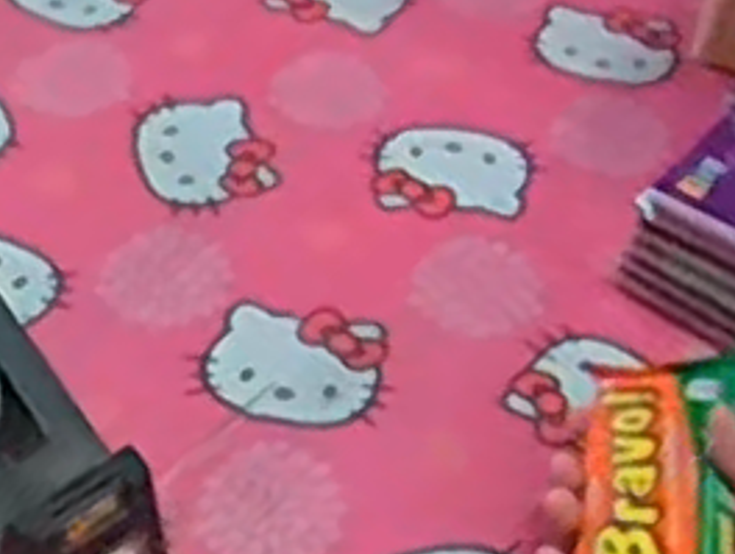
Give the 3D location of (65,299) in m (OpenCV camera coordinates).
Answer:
(-0.144, 0.011, 0.760)

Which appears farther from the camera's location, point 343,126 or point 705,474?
point 343,126

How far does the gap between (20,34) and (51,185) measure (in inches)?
4.97

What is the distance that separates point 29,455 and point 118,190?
23.9cm

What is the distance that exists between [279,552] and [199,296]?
0.492 feet

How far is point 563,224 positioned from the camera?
2.812 ft

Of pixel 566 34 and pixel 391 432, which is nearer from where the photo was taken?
pixel 391 432

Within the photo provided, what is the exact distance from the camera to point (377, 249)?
0.809m

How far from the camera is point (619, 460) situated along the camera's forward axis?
66.9cm

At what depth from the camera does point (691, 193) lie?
30.51 inches

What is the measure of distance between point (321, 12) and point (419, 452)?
1.081 ft

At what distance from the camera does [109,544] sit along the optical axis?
1.925 ft

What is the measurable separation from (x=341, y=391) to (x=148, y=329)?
0.313ft

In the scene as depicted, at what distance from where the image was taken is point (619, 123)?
0.914 metres

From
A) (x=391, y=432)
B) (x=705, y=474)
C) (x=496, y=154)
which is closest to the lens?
(x=705, y=474)

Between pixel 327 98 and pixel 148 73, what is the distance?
10.0cm

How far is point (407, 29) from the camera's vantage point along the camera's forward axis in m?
0.945

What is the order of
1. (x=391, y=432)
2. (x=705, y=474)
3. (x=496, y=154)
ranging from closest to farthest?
1. (x=705, y=474)
2. (x=391, y=432)
3. (x=496, y=154)

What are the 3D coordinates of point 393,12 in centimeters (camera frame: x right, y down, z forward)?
(1.5, -15.5, 95.1)

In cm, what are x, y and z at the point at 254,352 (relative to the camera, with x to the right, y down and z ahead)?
(-5.2, 3.5, 74.9)

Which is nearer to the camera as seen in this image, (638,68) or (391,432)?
(391,432)

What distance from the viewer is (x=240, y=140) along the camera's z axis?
2.805 feet

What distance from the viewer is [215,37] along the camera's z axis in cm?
91.3
